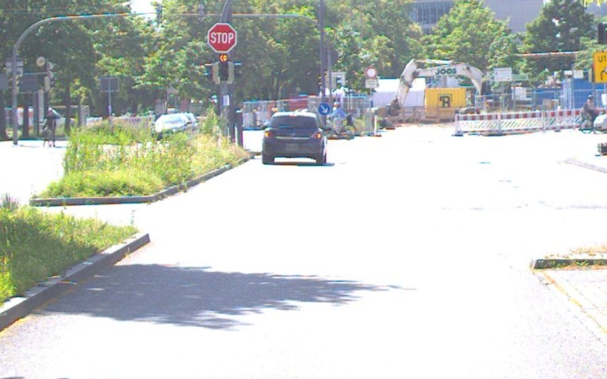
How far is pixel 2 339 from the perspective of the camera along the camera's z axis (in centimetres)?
1594

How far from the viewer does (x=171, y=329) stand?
17165 millimetres

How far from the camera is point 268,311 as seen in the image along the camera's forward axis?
61.6 ft

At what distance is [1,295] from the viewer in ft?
57.1

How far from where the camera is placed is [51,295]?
1850 cm

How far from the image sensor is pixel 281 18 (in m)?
76.0

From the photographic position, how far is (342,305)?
19.3 m

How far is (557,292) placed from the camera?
2020cm

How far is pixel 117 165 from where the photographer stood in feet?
140
